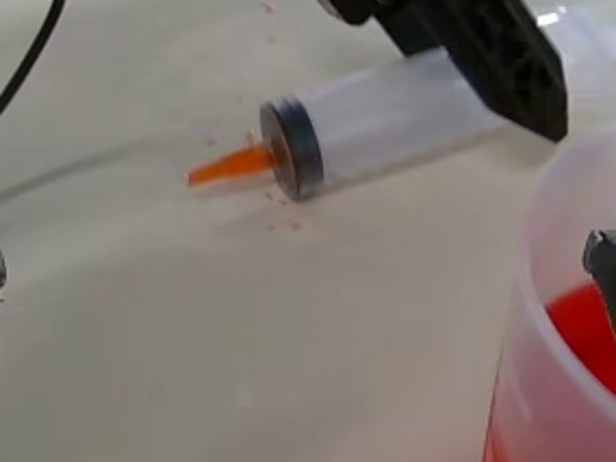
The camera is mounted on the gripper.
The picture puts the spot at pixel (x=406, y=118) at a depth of 31.1 centimetres.
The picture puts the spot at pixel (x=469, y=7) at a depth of 28.1 centimetres.
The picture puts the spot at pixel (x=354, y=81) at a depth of 31.1 centimetres.
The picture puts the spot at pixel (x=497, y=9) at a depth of 28.4 centimetres.
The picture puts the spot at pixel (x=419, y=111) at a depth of 31.1 centimetres.
